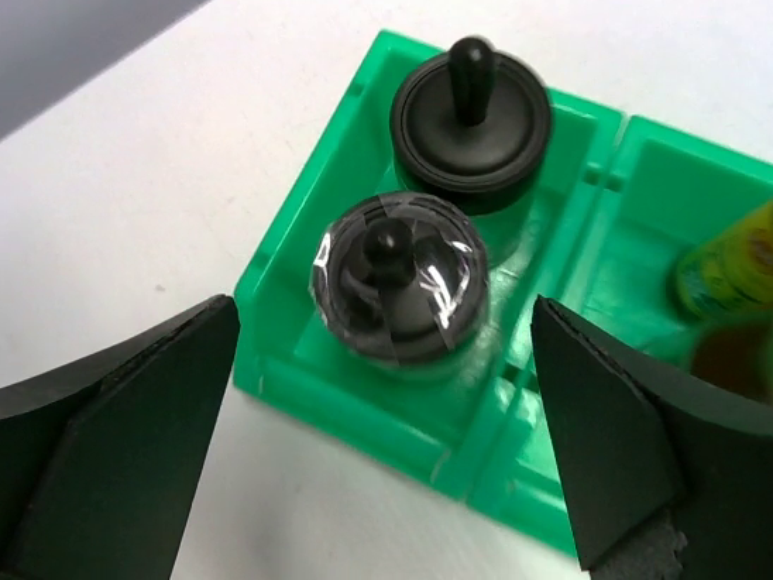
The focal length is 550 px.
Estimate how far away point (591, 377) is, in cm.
10.4
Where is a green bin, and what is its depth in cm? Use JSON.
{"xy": [280, 284], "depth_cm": 24.5}
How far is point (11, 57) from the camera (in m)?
0.361
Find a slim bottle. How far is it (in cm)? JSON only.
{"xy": [744, 257], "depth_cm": 21.4}
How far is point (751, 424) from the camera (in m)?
0.067
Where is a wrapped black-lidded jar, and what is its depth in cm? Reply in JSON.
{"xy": [398, 278], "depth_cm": 16.9}
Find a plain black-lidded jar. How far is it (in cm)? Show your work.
Pixel: (469, 122)
Edges: (411, 75), (533, 186)
Size in pixels = √((533 - 411)² + (186 - 75)²) = 165 px
Physical size ≈ 6.2 cm
Distance = focal length · physical size / size in pixels = 550 · 6.2 / 165 = 20.7 cm
